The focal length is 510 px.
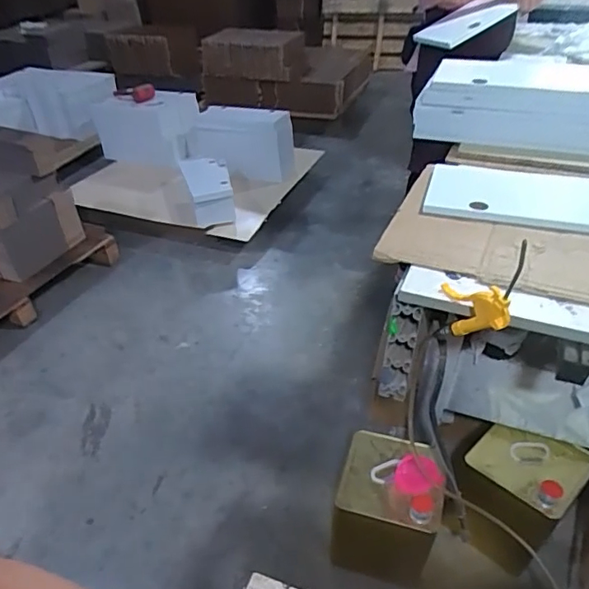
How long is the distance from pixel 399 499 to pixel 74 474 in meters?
1.101

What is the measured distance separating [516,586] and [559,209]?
95.1 cm

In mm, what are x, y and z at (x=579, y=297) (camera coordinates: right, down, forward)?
(430, 14, 805)

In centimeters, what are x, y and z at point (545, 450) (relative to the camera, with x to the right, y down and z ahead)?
(61.3, 39.2, 123.6)

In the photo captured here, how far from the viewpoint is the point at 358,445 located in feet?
4.155

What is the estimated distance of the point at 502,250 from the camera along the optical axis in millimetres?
896

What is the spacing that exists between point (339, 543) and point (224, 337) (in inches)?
46.14

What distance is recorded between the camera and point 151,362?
197.4 cm

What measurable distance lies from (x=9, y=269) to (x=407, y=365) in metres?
2.258

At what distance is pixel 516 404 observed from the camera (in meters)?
1.242

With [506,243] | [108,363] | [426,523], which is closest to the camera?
[506,243]

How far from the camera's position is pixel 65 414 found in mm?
1794

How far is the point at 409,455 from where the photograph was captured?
4.026ft

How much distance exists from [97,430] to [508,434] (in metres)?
1.324

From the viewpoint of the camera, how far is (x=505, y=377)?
3.969ft

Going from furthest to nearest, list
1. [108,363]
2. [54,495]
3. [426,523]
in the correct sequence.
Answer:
[108,363] → [54,495] → [426,523]

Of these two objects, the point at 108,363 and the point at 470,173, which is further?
the point at 108,363

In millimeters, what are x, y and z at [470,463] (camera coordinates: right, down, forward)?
(434, 428, 1234)

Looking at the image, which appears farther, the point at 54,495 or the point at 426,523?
the point at 54,495

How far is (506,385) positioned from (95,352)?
1607 millimetres

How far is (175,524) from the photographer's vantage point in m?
1.423

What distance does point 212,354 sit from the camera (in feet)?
6.702

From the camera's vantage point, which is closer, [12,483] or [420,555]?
[420,555]
